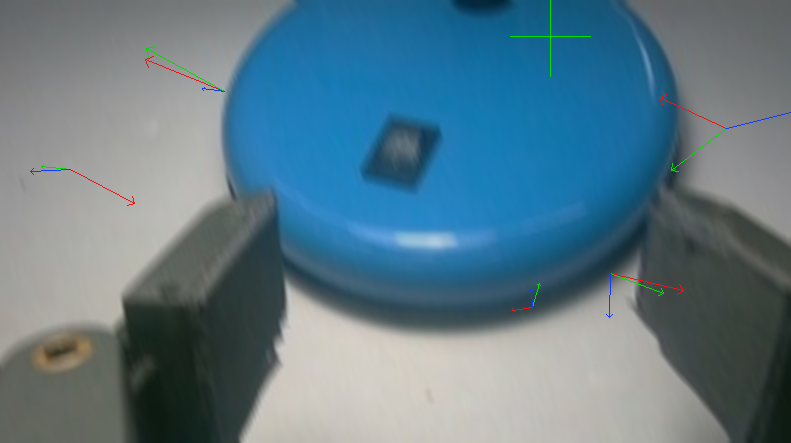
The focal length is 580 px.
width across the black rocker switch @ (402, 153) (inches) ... 0.6
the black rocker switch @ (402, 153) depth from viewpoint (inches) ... 6.1
